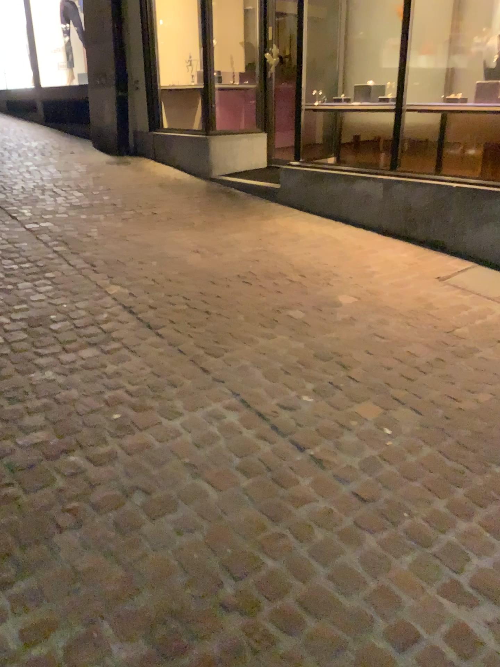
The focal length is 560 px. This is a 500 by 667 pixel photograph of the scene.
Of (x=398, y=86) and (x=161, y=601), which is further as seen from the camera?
(x=398, y=86)

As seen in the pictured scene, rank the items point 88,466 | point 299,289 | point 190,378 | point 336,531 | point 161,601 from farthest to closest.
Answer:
point 299,289, point 190,378, point 88,466, point 336,531, point 161,601

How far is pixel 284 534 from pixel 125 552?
47cm

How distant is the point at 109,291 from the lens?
3.25 m

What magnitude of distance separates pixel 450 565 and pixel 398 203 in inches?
131

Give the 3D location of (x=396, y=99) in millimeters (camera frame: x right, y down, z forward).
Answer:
(1143, -1766, 4328)

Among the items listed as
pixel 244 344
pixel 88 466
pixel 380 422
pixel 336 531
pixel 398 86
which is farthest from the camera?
pixel 398 86

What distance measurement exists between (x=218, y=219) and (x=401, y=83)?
5.81 ft

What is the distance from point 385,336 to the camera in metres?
2.88

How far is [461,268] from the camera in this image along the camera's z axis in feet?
12.8

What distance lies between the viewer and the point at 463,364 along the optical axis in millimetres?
2664

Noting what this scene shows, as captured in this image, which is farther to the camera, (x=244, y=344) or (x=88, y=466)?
(x=244, y=344)

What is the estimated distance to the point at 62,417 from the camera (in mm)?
2125

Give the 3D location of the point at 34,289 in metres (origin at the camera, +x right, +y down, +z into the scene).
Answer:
(-1.25, -0.21, 3.22)

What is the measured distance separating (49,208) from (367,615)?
4.20 metres

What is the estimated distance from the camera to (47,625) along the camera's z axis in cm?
137

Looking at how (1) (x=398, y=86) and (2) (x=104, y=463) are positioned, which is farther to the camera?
(1) (x=398, y=86)

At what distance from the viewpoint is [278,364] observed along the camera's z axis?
2582mm

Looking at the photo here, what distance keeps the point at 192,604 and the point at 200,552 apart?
0.56 feet

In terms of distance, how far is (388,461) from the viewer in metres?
2.02

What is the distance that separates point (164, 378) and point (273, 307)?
36.7 inches

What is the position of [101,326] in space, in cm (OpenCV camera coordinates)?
(-75, 0, 285)

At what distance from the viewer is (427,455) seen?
2.05 metres
